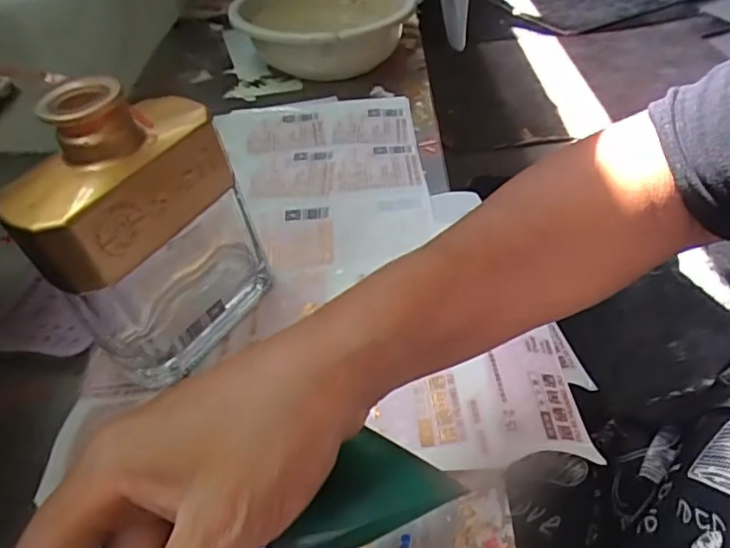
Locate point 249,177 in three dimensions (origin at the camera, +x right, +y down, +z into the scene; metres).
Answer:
(-0.093, -0.080, 0.497)

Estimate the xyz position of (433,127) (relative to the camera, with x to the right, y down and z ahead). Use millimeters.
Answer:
(65, -139, 546)

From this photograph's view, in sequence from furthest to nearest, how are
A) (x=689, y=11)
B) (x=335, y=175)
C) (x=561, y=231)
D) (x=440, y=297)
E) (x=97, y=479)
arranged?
(x=689, y=11), (x=335, y=175), (x=561, y=231), (x=440, y=297), (x=97, y=479)

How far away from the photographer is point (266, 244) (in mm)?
454

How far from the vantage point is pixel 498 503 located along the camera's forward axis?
292 mm

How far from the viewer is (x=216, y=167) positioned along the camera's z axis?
0.339 m

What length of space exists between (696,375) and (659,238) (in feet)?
2.452

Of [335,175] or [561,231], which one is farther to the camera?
[335,175]

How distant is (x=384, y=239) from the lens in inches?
17.64

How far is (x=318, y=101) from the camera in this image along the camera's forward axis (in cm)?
58.4

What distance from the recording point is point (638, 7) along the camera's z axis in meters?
2.357

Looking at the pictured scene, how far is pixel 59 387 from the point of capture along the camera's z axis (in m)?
0.385

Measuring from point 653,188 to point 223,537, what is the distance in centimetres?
23.6

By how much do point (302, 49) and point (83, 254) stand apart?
1.214 ft

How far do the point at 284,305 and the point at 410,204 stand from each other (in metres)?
0.133

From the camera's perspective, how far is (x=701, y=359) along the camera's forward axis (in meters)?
0.928

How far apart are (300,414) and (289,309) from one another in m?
0.225

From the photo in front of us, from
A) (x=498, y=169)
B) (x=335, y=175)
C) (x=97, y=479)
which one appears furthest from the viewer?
(x=498, y=169)

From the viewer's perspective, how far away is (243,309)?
0.413m

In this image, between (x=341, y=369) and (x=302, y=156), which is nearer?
(x=341, y=369)

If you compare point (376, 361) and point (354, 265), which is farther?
point (354, 265)

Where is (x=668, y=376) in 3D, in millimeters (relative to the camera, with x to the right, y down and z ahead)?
(500, 170, 911)

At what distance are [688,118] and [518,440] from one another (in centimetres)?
19.2
